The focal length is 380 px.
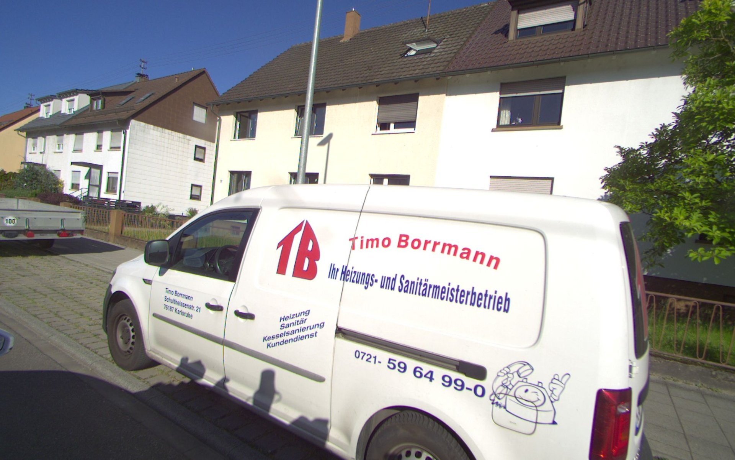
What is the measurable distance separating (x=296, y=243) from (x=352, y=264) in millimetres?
457

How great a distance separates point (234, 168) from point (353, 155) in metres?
6.76

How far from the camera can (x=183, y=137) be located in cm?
2598

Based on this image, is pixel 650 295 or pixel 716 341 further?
pixel 716 341

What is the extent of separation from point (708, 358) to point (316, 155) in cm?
1295

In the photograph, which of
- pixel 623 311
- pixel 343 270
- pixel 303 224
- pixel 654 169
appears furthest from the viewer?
pixel 654 169

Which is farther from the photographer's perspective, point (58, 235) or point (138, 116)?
point (138, 116)

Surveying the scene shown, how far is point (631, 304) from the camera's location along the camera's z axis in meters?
1.54

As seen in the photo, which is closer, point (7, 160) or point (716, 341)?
point (716, 341)

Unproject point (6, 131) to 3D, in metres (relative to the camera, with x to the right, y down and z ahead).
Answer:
(-38.49, -11.11, 40.07)

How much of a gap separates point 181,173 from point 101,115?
6.53m

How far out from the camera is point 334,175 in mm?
14474

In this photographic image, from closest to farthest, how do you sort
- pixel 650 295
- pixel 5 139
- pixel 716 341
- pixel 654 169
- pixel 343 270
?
1. pixel 650 295
2. pixel 343 270
3. pixel 716 341
4. pixel 654 169
5. pixel 5 139

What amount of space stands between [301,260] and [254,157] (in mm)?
15769

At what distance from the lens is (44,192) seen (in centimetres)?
2207

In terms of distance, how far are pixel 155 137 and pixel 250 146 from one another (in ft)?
37.7

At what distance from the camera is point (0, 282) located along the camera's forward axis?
609 cm

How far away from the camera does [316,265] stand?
2289 mm

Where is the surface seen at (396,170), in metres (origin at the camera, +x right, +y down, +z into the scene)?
(0.94, -2.33, 13.02)

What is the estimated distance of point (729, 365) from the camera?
428cm

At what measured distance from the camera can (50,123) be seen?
2991 centimetres

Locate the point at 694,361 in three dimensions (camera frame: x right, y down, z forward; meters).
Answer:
(3.72, 1.34, 4.33)

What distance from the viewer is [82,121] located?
26.7 meters
